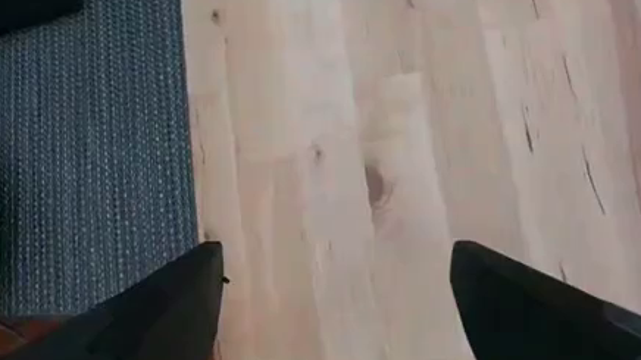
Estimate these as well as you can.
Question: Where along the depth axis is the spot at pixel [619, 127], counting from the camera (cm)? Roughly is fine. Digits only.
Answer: 29

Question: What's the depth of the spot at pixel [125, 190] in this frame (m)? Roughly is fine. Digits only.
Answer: 0.34

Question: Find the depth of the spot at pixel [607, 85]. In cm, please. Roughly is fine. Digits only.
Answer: 30

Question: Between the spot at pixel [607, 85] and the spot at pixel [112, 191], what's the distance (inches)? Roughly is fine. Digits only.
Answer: 13

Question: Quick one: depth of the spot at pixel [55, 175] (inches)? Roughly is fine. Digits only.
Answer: 14

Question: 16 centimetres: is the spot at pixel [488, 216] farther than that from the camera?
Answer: Yes.

